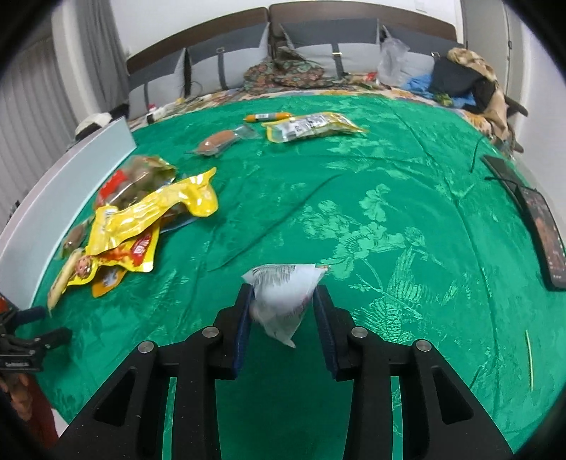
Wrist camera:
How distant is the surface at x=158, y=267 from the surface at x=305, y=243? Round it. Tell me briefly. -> The actual distance between the surface at x=305, y=243 and the surface at x=158, y=267 is close to 5in.
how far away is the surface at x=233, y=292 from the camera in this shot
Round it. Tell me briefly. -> The surface at x=233, y=292 is at a depth of 6in.
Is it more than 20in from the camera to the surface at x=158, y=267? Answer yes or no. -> no
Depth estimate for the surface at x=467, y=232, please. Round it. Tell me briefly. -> In this image, the depth of the surface at x=467, y=232 is roughly 6in.
